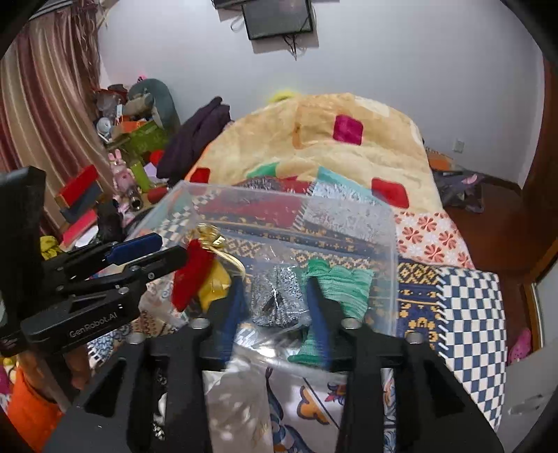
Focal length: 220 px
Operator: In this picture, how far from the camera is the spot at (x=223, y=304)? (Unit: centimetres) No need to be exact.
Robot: 10
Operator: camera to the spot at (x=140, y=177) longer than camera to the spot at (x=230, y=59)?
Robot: no
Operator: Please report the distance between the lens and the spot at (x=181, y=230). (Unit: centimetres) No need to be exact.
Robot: 28
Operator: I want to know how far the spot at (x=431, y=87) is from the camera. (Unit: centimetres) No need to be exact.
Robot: 85
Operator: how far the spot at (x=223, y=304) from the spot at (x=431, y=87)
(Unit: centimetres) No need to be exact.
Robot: 160
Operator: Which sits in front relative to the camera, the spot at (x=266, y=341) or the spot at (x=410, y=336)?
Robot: spot at (x=410, y=336)
